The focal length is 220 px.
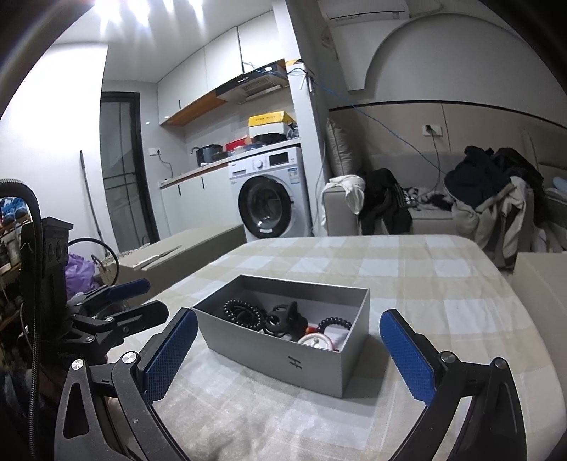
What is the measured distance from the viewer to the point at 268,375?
7.85 inches

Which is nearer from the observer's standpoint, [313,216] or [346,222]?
[346,222]

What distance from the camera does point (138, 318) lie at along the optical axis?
0.408 ft

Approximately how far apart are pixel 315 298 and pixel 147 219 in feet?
8.179

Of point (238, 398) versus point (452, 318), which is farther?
point (452, 318)

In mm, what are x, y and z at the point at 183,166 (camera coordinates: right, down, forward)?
(-1364, -1028, 2437)

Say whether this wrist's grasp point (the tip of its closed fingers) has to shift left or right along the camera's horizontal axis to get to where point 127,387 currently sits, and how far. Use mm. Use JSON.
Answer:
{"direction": "left", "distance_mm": 54}

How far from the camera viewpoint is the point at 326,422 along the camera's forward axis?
5.41 inches

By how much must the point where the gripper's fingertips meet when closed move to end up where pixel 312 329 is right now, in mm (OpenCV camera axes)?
(23, 55, 96)

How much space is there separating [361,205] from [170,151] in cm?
236.8

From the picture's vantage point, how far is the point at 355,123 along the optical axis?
5.256 ft

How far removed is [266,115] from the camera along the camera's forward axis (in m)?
1.490

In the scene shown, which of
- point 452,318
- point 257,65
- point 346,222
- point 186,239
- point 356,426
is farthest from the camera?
point 257,65

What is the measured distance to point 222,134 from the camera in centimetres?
217.9

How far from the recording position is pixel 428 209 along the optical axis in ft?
3.564

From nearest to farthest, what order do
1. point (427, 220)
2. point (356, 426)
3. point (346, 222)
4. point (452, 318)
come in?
point (356, 426)
point (452, 318)
point (427, 220)
point (346, 222)

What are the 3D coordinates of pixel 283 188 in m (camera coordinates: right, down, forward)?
(-0.041, -0.386, 1.420)

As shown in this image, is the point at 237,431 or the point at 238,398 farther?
the point at 238,398

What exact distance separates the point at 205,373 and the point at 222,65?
7.608ft

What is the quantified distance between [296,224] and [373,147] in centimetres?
95.1

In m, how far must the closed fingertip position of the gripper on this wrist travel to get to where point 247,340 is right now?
0.091

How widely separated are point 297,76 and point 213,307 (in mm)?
1548

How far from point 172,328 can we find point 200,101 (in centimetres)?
246.9

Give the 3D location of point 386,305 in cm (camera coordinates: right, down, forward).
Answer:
(13.6, 8.4, 28.0)

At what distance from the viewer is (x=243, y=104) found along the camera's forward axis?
1957 mm

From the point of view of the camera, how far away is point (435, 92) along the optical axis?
1.187 metres

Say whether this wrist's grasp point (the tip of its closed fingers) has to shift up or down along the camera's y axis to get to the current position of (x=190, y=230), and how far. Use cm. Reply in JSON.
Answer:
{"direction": "up", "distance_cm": 10.8}
